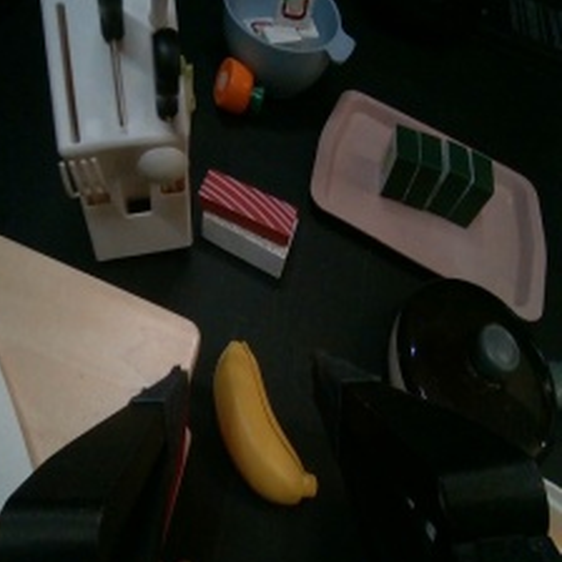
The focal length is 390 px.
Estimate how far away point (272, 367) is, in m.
0.292
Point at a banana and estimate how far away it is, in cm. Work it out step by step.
Position in the image: (262, 427)
Endpoints: (223, 443), (274, 417)
Size in the image = sqrt((274 - 223)^2 + (443 - 417)^2) = 57 px
Physical size ≈ 3.4 cm
Depth = focal length * physical size / size in the image = 390 * 3.4 / 57 = 23.3 cm
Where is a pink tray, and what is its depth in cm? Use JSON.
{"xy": [372, 171], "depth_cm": 39.5}
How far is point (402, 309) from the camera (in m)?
0.290
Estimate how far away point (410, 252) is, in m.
0.350
